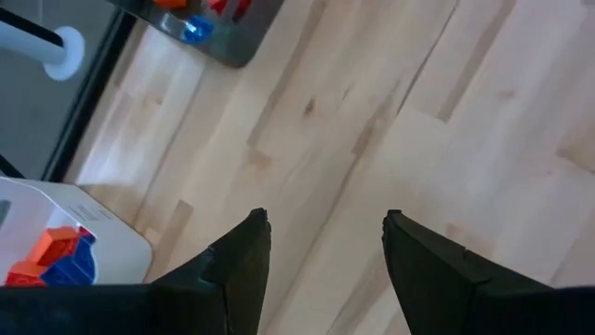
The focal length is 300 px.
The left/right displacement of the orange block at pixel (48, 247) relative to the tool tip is 24.1 centimeters left.
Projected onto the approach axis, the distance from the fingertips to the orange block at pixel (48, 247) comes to 13.6 centimeters.
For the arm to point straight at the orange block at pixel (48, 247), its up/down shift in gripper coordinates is 10.4 centimeters down.
